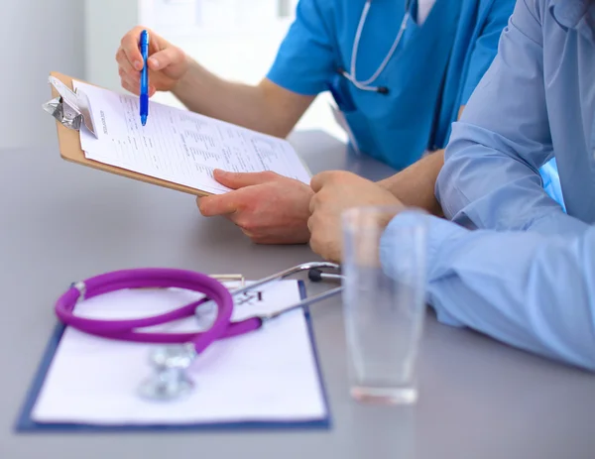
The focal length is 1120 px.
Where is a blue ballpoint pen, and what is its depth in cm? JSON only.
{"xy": [144, 77], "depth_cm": 143.5}
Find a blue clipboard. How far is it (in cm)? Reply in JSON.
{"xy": [77, 426], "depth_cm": 81.0}
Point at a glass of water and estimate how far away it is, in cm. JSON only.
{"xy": [384, 301], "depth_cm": 82.5}
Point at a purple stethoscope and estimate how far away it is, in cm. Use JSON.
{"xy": [188, 341], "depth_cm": 90.5}
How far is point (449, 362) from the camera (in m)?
0.927
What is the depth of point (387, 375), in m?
0.840
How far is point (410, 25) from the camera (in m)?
1.661
